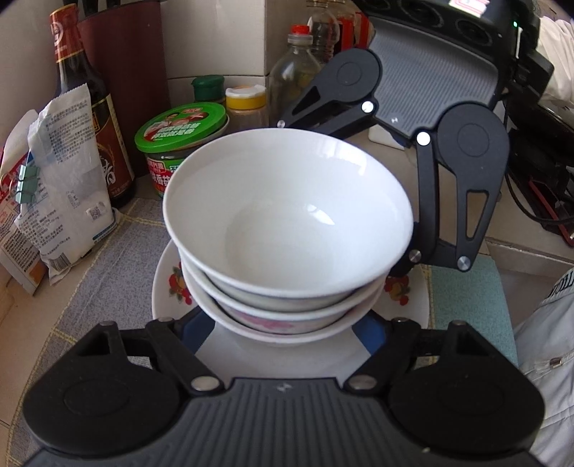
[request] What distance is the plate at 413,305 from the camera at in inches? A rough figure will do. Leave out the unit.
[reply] 6
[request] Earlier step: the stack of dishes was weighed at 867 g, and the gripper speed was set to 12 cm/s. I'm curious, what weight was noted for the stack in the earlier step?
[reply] 867 g
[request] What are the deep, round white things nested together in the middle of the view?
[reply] a stack of bowls
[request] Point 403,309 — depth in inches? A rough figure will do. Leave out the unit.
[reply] 6
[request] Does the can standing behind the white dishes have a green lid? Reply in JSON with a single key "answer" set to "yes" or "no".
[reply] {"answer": "yes"}
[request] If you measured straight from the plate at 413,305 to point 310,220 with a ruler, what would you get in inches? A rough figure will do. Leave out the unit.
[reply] 3
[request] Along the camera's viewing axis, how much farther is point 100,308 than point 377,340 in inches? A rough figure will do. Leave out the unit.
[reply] 3
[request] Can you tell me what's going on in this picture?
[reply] A black gripper is around a stack of white bowls above a white plate with red decorations, on a counter with bottles, jars and a can behind.
